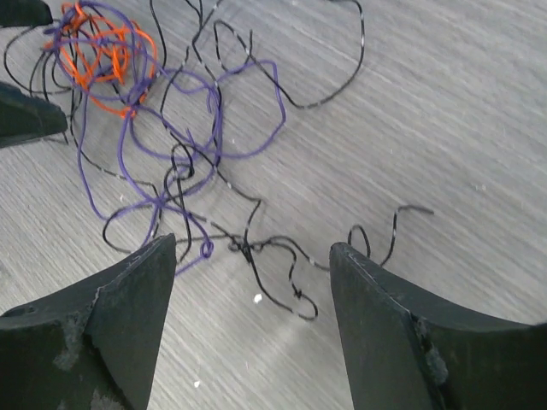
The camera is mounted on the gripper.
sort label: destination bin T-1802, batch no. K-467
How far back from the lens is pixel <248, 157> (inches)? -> 8.9 inches.
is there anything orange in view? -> yes, at the top left
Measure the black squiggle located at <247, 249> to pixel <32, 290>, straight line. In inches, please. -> 6.3 inches.
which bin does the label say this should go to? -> it should go to bin T-1802.
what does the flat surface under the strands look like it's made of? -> wood or wood-look laminate
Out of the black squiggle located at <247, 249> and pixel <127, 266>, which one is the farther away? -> The black squiggle located at <247, 249>.
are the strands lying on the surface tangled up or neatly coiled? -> tangled up
